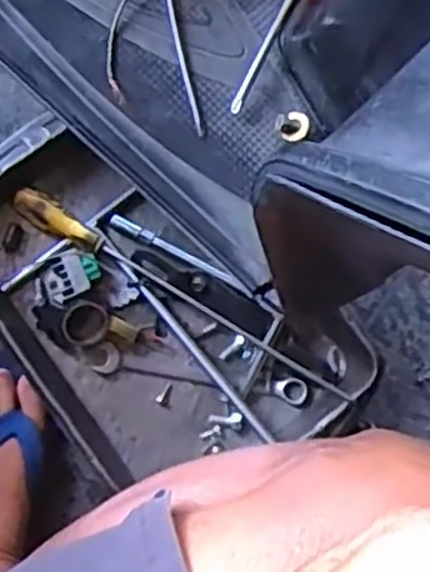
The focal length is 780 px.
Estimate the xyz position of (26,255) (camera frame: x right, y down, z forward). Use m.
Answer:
(-0.172, -0.028, 0.702)

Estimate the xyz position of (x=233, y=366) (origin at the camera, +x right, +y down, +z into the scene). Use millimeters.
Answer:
(14, 67, 698)

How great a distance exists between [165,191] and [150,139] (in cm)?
3.2

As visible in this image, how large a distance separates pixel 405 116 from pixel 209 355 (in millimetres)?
444

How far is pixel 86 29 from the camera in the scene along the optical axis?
0.441 meters

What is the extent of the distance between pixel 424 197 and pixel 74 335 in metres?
0.481

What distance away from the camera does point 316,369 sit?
2.281 ft

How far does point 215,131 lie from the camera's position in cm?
45.9

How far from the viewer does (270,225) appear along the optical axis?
324mm

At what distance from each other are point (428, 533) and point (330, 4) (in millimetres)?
347

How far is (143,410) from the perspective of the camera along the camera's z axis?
2.271 ft

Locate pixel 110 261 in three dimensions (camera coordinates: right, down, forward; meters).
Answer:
(-0.093, -0.023, 0.688)

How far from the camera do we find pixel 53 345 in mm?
689

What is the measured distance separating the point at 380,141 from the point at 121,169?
21.7cm

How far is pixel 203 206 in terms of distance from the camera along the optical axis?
461mm

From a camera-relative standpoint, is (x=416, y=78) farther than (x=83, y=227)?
No

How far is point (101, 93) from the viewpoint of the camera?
1.450ft

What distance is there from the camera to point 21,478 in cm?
62.0

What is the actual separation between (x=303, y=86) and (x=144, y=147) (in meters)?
0.106
